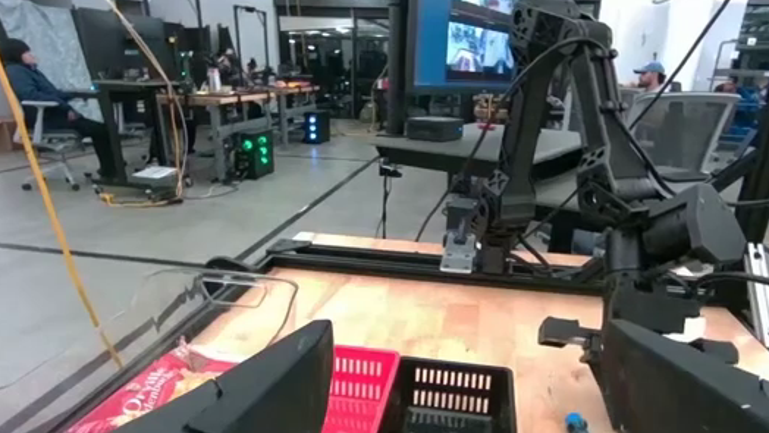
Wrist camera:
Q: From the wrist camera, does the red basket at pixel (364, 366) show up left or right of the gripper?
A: Left
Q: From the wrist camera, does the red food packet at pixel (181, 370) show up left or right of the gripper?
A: Left
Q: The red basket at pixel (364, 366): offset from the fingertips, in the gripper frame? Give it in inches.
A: Left: 2.7 inches; down: 8.3 inches; forward: 12.1 inches
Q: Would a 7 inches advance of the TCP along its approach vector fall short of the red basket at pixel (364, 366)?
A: Yes
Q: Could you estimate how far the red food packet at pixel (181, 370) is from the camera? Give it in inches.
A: 18.1 inches
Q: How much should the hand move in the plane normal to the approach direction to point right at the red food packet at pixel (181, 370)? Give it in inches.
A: Left: 9.7 inches; down: 8.2 inches
